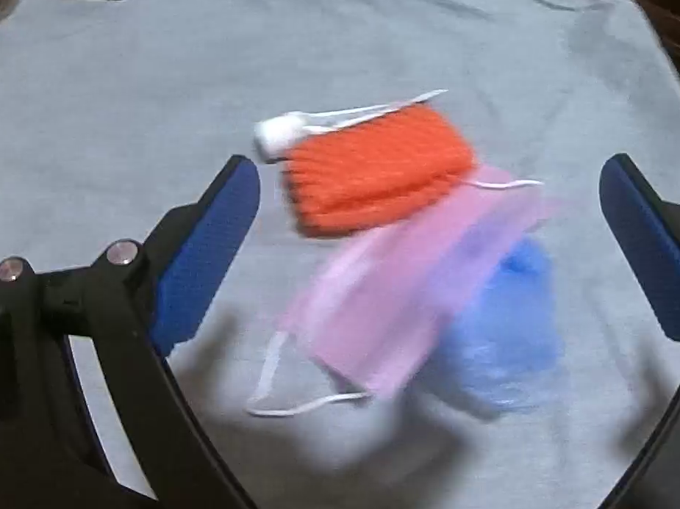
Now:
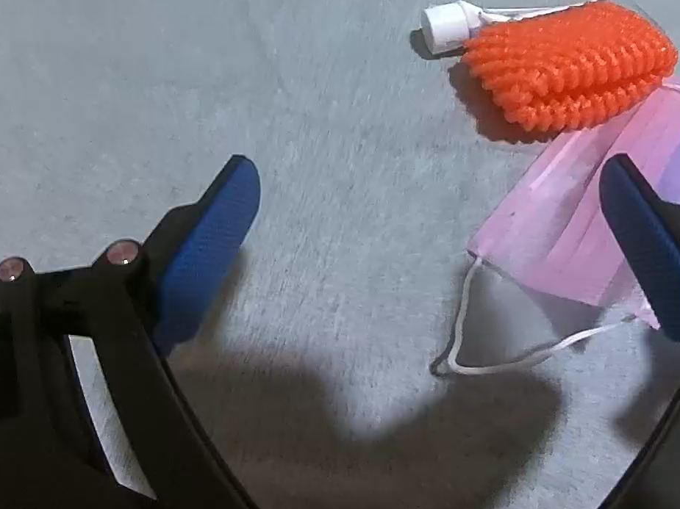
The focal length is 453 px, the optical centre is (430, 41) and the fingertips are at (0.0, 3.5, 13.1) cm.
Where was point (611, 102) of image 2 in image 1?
[406, 203]
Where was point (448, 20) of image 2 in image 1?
[277, 132]
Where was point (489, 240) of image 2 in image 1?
[293, 318]
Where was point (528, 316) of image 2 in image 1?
[315, 377]
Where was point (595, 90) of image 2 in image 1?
[386, 196]
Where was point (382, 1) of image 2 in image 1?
[238, 108]
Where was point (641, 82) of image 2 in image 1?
[437, 183]
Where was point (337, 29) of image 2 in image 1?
[200, 135]
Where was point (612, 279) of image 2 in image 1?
[369, 355]
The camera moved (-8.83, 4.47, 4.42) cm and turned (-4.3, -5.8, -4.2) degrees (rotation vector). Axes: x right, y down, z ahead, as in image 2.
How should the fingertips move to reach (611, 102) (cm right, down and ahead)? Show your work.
In image 1: (406, 203)
Lens distortion: too large to triangulate
Depth ~ 22.0 cm
Right of the camera ~ 9.3 cm
Down from the camera ~ 3.2 cm
Offset = (right, down, depth) - fingertips = (9.3, 3.2, 22.0) - (0.0, 3.5, 13.1) = (9.3, -0.3, 8.9) cm
Between the fingers? no
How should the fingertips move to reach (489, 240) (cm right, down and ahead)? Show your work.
In image 1: (293, 318)
Lens distortion: too large to triangulate
Depth ~ 17.8 cm
Right of the camera ~ 2.5 cm
Down from the camera ~ 8.4 cm
Offset = (right, down, depth) - fingertips = (2.5, 8.4, 17.8) - (0.0, 3.5, 13.1) = (2.5, 4.9, 4.7) cm
Between the fingers? no
